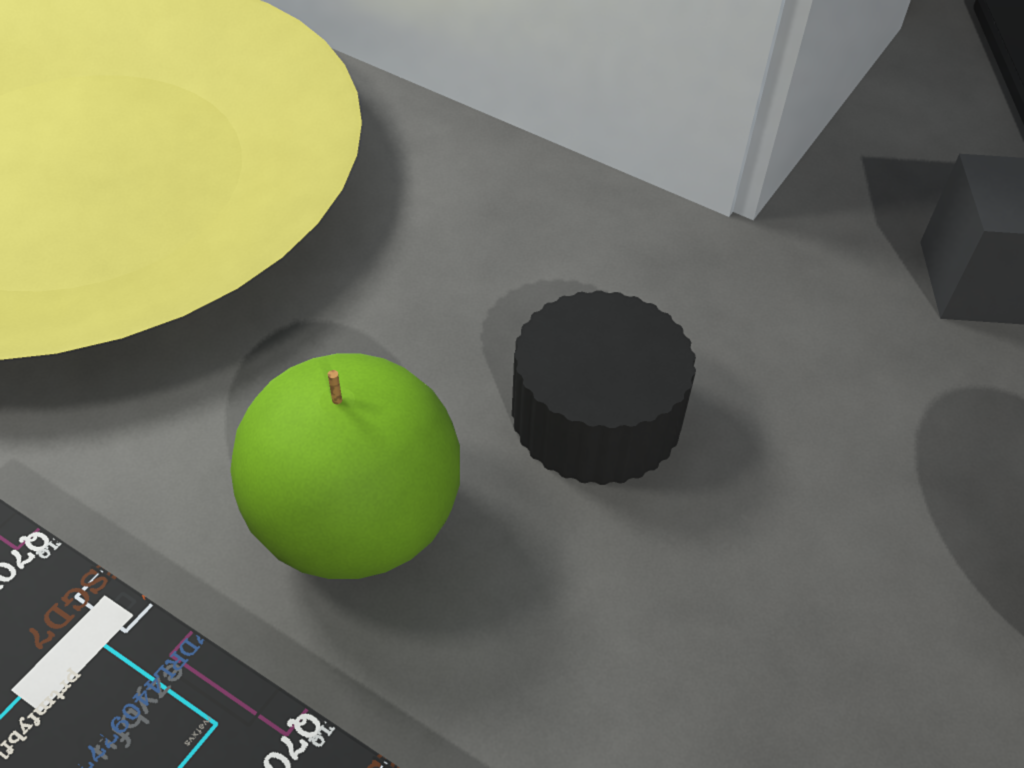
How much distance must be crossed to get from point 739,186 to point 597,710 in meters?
0.203

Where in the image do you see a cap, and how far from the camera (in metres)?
(601, 386), 0.300 metres

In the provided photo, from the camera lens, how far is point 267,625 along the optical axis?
280 millimetres

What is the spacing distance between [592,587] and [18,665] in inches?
5.71

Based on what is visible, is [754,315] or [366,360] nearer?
[366,360]

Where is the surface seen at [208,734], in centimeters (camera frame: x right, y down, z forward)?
(-6.8, 7.8, 23.3)

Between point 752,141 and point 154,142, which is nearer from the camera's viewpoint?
point 752,141

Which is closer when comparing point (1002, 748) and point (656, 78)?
point (1002, 748)

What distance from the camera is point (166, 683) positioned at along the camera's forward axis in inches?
9.47

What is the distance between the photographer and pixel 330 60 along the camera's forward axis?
410mm

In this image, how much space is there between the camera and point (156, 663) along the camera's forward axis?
24.4 centimetres

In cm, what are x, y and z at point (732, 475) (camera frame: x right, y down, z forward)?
(6.6, 2.8, 31.6)

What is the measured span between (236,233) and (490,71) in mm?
121

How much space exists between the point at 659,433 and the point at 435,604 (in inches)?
3.14

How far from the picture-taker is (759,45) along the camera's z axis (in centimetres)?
33.7

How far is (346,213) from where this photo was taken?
38.6 centimetres

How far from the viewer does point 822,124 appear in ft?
1.378

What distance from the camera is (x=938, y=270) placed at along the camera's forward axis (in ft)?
1.195
